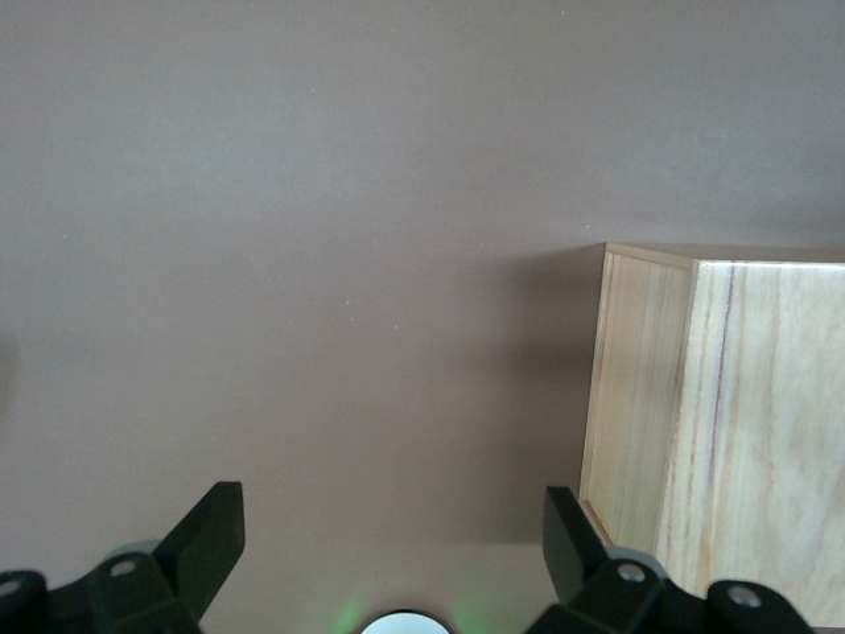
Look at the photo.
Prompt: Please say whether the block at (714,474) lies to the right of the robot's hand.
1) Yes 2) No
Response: 1) Yes

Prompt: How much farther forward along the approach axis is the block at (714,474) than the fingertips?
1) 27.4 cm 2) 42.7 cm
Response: 1) 27.4 cm

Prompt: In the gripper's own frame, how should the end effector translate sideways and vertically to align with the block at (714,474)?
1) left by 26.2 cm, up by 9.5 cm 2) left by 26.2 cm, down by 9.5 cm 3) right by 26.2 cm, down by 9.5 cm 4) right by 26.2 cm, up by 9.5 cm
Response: 3) right by 26.2 cm, down by 9.5 cm

